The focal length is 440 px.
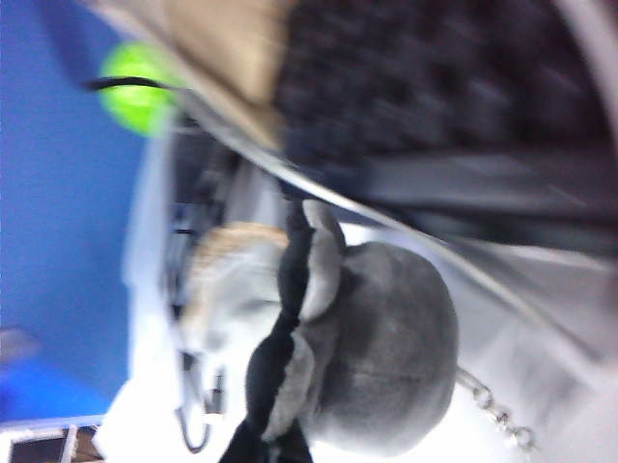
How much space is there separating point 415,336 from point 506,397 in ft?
0.194

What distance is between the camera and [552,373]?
0.434 ft

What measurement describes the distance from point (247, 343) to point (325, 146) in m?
0.095

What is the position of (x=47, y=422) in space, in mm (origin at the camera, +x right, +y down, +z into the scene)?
(-268, 193, 442)

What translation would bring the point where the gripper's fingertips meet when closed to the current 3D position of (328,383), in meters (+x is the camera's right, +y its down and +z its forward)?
(0.012, -0.001, 0.008)

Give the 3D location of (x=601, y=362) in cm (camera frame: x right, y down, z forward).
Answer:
(7.9, 3.6, 12.1)

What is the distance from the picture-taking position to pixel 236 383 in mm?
305

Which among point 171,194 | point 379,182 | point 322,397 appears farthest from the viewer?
point 171,194

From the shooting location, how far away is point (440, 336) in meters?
0.112

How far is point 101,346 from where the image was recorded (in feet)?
1.481

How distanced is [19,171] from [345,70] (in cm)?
32.9

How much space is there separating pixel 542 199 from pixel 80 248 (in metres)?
0.414

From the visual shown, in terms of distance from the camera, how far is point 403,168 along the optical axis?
0.140 meters

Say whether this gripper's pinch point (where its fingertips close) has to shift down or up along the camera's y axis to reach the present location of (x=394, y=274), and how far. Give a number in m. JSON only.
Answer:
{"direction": "up", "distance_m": 0.026}

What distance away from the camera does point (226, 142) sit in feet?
1.064

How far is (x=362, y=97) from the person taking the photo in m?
0.159

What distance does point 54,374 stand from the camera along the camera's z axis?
434 millimetres

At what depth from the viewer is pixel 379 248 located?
0.402ft

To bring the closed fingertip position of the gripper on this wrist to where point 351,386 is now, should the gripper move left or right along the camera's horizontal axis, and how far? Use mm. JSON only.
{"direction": "right", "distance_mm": 18}

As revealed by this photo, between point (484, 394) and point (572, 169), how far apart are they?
88mm

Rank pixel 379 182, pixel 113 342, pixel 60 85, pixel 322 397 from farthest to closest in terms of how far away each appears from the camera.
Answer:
1. pixel 113 342
2. pixel 60 85
3. pixel 379 182
4. pixel 322 397

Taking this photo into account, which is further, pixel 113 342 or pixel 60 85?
pixel 113 342

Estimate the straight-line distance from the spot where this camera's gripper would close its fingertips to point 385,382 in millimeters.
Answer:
27

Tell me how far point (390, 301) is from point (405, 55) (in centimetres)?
7.9

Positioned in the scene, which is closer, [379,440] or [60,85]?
[379,440]

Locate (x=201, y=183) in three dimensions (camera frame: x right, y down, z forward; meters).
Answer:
(-0.095, -0.039, 0.368)

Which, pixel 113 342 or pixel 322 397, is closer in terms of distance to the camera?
pixel 322 397
